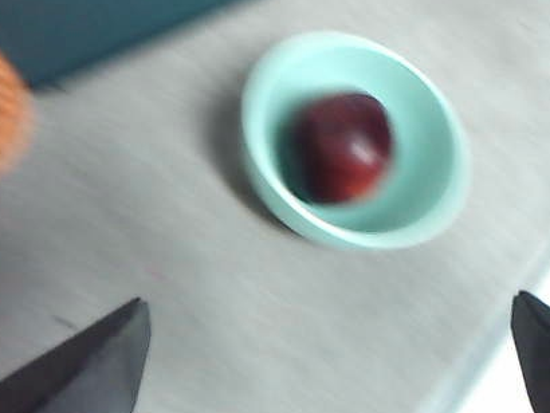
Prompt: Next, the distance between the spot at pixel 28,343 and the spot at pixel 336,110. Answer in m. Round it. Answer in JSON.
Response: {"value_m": 0.17}

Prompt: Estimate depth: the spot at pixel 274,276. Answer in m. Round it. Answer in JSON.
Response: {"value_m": 0.32}

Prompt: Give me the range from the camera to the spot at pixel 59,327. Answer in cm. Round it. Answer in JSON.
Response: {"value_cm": 28}

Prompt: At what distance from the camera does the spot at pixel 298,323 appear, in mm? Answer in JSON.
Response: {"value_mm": 316}

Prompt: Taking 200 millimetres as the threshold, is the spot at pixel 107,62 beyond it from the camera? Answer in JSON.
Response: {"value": true}

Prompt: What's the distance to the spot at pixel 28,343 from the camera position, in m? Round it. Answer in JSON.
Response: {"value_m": 0.28}

